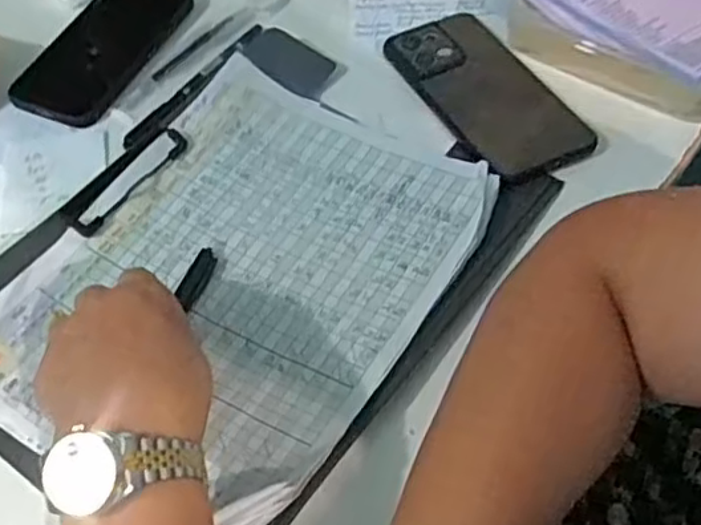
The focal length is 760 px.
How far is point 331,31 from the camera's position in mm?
601

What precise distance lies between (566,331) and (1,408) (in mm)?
292

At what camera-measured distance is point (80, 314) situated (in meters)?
0.35

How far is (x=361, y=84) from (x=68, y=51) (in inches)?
10.17

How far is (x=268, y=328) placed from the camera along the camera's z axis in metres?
0.43

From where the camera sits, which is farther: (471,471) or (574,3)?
(574,3)

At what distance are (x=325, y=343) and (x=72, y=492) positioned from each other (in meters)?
0.18

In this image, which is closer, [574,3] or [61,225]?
[61,225]

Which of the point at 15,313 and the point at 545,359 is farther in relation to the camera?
the point at 15,313

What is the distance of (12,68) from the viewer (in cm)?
56.3

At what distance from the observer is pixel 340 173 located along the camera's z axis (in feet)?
1.64

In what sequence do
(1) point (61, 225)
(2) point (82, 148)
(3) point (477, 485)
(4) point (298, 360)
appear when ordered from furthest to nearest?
(2) point (82, 148) > (1) point (61, 225) > (4) point (298, 360) > (3) point (477, 485)

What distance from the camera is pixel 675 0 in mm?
543

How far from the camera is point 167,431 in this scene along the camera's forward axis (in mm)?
287

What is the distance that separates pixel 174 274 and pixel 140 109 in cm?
15.5

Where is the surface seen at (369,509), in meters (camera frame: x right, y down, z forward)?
(0.008, 0.124, 0.375)

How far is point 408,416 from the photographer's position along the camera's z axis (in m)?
0.40

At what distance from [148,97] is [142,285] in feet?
0.77

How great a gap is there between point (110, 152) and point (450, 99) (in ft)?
0.77

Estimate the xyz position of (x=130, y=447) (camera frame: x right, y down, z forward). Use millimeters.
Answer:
(-83, 69, 273)

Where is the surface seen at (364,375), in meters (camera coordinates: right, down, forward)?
(0.006, 0.060, 0.401)

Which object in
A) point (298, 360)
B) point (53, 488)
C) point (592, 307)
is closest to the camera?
point (53, 488)

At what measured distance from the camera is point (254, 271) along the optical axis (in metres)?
0.45
